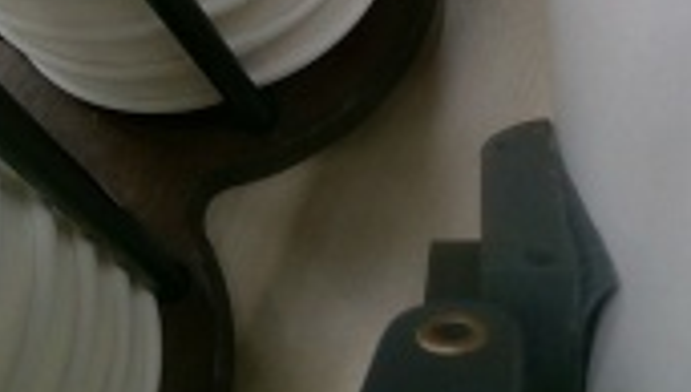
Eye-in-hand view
> whats closer to the camera the surface at (333, 175) or the surface at (74, 272)
1. the surface at (74, 272)
2. the surface at (333, 175)
1
> Distance, the surface at (58, 18) to the surface at (90, 357)?
1. 3.5 centimetres
2. 5.6 centimetres
2
> please estimate depth for the surface at (66, 216)
1. 44.2 centimetres
2. 14.1 centimetres
3. 25.0 centimetres
2
> Which is the more faraway one, the surface at (90, 357) or the surface at (220, 337)?
1. the surface at (220, 337)
2. the surface at (90, 357)
1
> How far does the surface at (490, 365) lie from the point of view of this shot?
1. 10.6 centimetres
2. 6.7 centimetres
2
> Could you estimate how far the surface at (58, 18) is from the camera?
1. 49.9 centimetres
2. 15.3 centimetres
3. 27.6 centimetres
2
